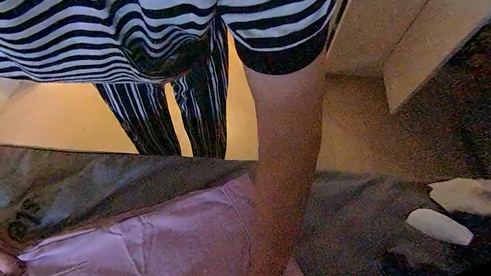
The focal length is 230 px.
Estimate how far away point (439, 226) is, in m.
0.430
